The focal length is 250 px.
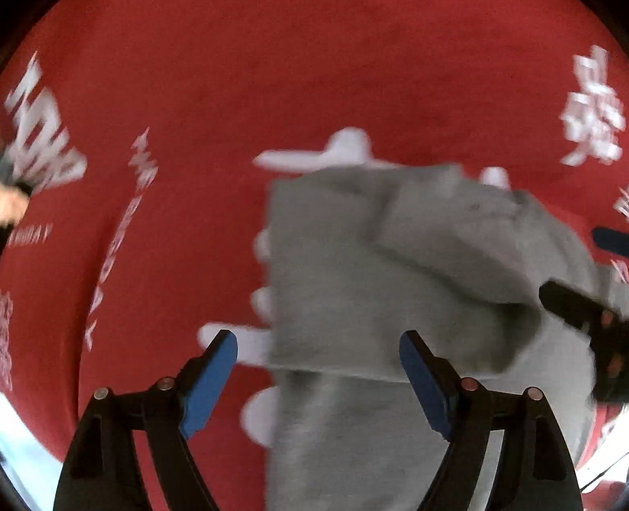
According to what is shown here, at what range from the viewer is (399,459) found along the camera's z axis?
0.447ft

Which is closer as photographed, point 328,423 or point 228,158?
point 328,423

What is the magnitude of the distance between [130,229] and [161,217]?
0.165ft

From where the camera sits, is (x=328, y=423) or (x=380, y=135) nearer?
(x=328, y=423)

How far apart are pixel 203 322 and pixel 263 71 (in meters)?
0.351

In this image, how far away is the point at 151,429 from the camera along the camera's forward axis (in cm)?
5.1

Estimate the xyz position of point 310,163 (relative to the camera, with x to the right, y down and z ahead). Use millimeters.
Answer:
(-4, -90, 233)

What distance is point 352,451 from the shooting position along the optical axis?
145 millimetres

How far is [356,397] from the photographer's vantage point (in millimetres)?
163

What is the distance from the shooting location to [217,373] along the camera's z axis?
0.092m

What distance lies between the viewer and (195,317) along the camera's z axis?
0.650 feet

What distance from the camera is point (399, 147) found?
0.241 metres

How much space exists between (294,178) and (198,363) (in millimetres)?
191

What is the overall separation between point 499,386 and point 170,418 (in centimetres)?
23.0

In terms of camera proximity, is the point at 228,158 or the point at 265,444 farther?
the point at 228,158

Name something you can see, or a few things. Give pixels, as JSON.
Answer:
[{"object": "grey garment", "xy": [397, 273]}, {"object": "red cloth", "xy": [235, 91]}]

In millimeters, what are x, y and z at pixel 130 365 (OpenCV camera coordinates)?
(-187, 108, 181)

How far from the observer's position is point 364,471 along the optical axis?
0.445 ft
